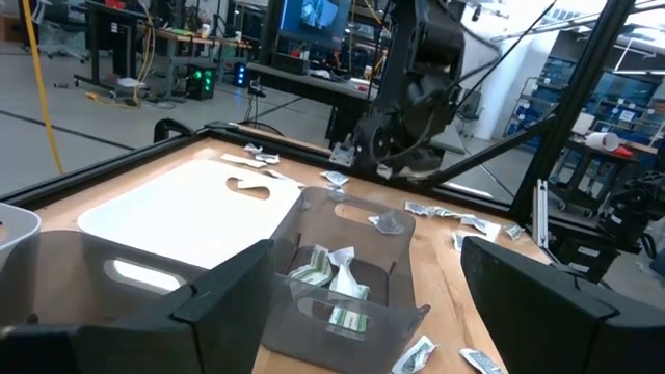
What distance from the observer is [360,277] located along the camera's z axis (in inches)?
15.92

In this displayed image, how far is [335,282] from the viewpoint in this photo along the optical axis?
350 millimetres

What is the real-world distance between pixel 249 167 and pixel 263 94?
0.64 m

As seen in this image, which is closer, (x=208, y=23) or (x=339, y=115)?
(x=339, y=115)

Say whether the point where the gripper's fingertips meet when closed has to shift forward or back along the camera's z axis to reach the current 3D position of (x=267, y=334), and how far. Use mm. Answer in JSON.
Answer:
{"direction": "forward", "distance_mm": 158}

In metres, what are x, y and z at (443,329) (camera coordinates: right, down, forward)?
(0.111, 0.144, 0.346)

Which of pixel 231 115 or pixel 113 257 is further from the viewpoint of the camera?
pixel 231 115

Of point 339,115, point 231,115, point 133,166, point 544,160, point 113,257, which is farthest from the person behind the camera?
point 231,115

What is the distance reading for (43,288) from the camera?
0.23 meters

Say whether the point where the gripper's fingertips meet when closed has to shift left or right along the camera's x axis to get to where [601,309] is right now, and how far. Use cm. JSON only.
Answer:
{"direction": "right", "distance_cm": 3.8}

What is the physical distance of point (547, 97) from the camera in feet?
13.07

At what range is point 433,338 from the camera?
1.085 ft

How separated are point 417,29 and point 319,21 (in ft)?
2.64

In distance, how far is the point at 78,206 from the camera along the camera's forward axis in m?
0.39

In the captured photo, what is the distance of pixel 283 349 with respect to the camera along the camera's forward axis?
0.885 feet

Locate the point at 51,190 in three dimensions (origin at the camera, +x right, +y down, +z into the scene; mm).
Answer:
(-341, 0, 400)

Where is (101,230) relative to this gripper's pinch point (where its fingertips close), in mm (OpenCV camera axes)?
(-188, 11, 144)

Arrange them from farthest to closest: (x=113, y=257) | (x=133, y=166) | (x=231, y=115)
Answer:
(x=231, y=115), (x=133, y=166), (x=113, y=257)

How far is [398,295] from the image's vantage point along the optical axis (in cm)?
35.4

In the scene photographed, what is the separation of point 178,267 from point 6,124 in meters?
3.16

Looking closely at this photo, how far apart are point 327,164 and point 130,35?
12.666 ft

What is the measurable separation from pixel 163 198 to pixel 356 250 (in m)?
0.23

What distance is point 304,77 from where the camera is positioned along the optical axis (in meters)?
1.09

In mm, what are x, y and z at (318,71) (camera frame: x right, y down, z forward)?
(-60, -421, 1187)

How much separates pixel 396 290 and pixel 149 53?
4215mm

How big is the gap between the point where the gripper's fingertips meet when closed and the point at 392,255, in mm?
322

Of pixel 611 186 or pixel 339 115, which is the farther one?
pixel 611 186
